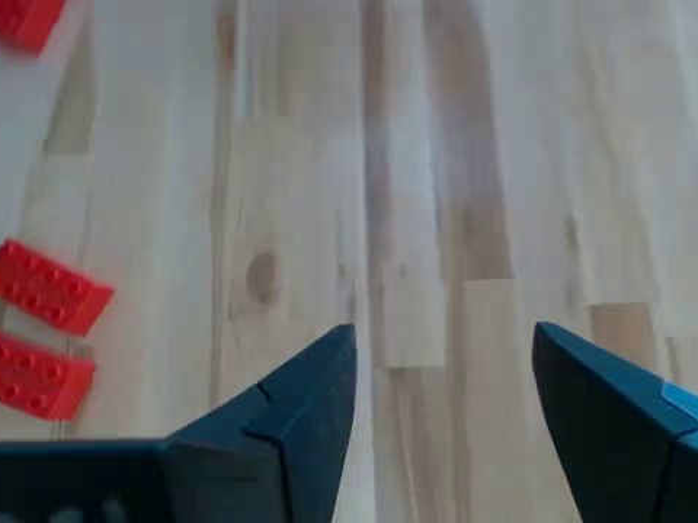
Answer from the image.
Operator: If the gripper shifted slightly left, as seen from its camera, would its distance to the shorter red block @ (21, 28) become smaller or larger?
Robot: smaller
Operator: If a perception system reported the red studded block @ (29, 281)'s side relative to the gripper in the camera view with left and right swapped by a bug, which side would it report, left or right?
Robot: right
Operator: Would packing the shorter red block @ (21, 28) away shrink the tally of items right of the gripper in the camera's view?
Robot: no
